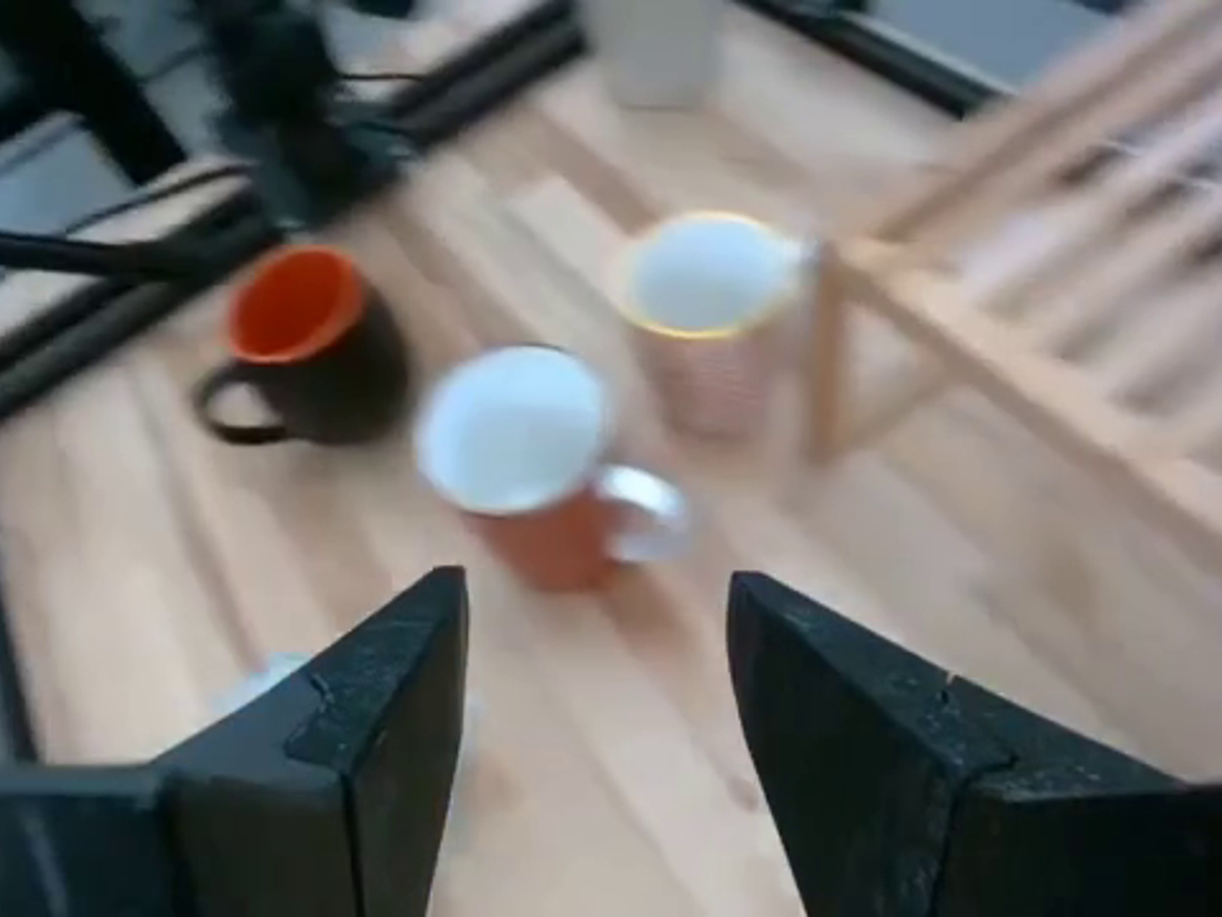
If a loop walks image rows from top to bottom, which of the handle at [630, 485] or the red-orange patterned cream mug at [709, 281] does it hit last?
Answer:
The handle.
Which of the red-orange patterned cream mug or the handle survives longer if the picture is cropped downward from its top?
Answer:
The handle.
